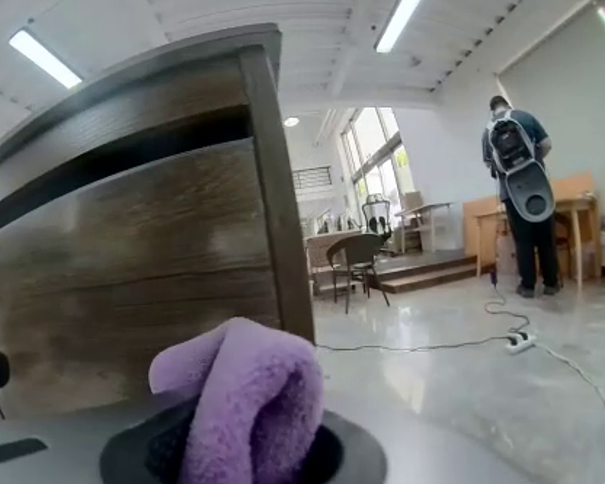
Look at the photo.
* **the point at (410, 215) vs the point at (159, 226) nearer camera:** point at (159, 226)
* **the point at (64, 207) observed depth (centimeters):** 10
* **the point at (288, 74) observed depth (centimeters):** 261
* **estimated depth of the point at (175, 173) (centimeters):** 12
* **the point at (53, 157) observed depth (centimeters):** 10
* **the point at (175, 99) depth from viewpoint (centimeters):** 12
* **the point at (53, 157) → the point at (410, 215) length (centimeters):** 469
